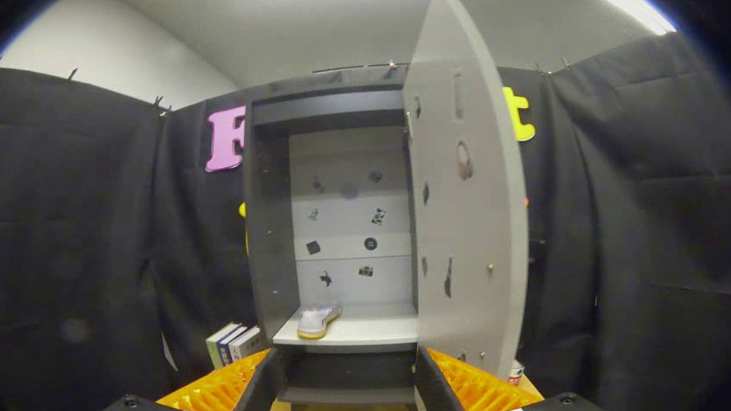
(1) Please tell me the depth of the surface at <373, 294> as seen from the camera. Round it. Reply in plain English.
Solution: It's roughly 0.83 metres from the lens.
(2) Please tell me the depth of the surface at <139, 284> as seen from the camera. Round it. Reply in plain English.
Solution: It's roughly 0.82 metres from the lens.
(3) Please tell me the depth of the surface at <207, 215> as seen from the camera. Round it. Reply in plain English.
Solution: It's roughly 0.97 metres from the lens.
(4) Please tell me the depth of the surface at <278, 39> as seen from the camera. Round it. Reply in plain English.
Solution: It's roughly 1.96 metres from the lens.
(5) Please tell me the depth of the surface at <331, 205> as seen from the camera. Round it. Reply in plain English.
Solution: It's roughly 0.86 metres from the lens.
(6) Please tell me the depth of the surface at <558, 140> as seen from the camera. Round it. Reply in plain English.
Solution: It's roughly 0.92 metres from the lens.
(7) What distance is there between the surface at <139, 284> and the surface at <358, 384>? Round it. Reply in plain English.
Solution: 0.94 metres or so.
